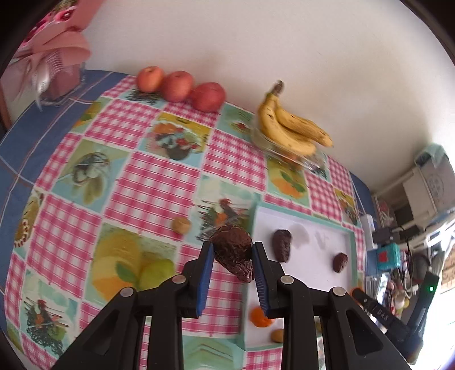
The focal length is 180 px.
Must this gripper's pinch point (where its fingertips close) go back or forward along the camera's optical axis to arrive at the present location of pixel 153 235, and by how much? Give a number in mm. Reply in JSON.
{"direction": "forward", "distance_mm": 90}

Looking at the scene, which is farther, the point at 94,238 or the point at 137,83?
the point at 137,83

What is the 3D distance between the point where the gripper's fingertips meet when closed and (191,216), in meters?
0.137

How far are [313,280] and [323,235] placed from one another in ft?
0.343

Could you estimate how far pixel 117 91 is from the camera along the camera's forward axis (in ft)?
0.959

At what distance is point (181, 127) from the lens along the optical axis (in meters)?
0.313

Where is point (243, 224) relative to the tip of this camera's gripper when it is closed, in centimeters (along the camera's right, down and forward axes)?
(2.2, 0.6, 15.2)

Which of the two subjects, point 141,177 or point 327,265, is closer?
point 141,177

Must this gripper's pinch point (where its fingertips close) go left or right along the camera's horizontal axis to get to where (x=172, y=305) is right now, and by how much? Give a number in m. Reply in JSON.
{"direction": "left", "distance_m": 0.024}

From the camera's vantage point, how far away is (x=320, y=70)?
0.298m

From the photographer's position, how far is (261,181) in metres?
0.327

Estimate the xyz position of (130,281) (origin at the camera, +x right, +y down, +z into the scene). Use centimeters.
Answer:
(-12.9, 10.5, 18.1)

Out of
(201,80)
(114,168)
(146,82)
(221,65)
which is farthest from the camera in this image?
(201,80)

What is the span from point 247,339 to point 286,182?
12.09 inches

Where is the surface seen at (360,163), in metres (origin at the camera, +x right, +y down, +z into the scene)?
(0.491, -0.139, 0.517)

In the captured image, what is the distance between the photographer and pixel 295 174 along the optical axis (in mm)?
388

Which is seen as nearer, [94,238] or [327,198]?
[94,238]

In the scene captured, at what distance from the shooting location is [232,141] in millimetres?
351

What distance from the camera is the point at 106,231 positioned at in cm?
19.3

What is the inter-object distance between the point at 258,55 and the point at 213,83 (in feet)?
0.428

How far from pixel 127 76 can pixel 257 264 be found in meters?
0.538

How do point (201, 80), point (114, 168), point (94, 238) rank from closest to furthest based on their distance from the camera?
point (94, 238), point (114, 168), point (201, 80)

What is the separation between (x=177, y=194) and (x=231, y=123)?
0.742 feet

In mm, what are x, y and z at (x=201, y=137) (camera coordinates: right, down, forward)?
(-56, -122, 321)

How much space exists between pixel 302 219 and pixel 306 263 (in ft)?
0.281

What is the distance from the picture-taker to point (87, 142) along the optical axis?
22.2cm

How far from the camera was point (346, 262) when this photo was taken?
300 mm
